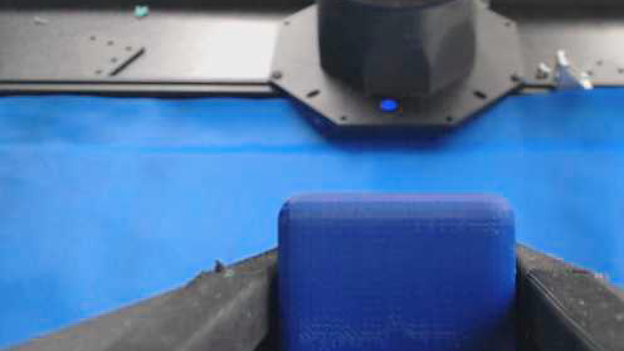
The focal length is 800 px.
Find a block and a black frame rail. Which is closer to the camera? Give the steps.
Block: at (396, 320), depth ≈ 14.3 cm
Black frame rail: at (152, 55), depth ≈ 69.9 cm
Compare the depths: 14.3 < 69.9
Closer: block
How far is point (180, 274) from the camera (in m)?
0.52
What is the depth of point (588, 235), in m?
0.54
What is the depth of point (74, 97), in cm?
62.5
